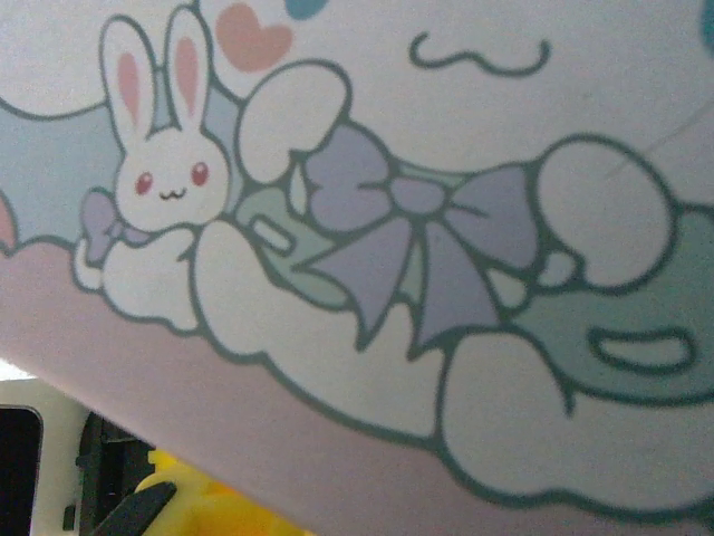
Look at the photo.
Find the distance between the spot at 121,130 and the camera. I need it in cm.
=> Maybe 7.8 centimeters.
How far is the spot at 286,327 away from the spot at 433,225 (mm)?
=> Roughly 26 millimeters.
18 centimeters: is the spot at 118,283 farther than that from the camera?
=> no
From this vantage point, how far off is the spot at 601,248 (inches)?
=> The depth is 2.2 inches.
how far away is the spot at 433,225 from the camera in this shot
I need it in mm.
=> Somewhere near 62 millimeters.
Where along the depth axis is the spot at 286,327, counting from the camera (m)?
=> Somewhere near 0.065 meters.
